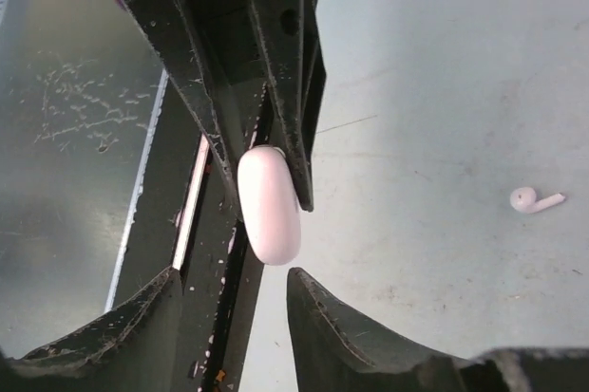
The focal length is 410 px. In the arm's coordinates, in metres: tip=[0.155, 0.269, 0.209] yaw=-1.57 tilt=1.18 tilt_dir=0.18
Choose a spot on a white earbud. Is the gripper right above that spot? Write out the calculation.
White earbud: at (525, 204)
Going straight down, the gripper lands at: (338, 307)
Offset right in the picture ≈ 0.135 m
Offset up in the picture ≈ 0.064 m
Picture right, in the arm's axes = (cos(yaw), sin(yaw)) = (cos(-1.57), sin(-1.57)) = (0.001, -1.000)
Picture up, in the arm's axes = (-sin(yaw), cos(yaw)) = (1.000, 0.001)
Move = offset right × picture right + offset up × picture up = 0.135 × (0.001, -1.000) + 0.064 × (1.000, 0.001) = (0.064, -0.135) m
Goal = tip + move = (0.155, 0.269) + (0.064, -0.135) = (0.219, 0.134) m
Distance to move = √(0.064² + (-0.135)²) = 0.149 m
Lined up (within 0.02 m)? 0.149 ≥ 0.02, so no
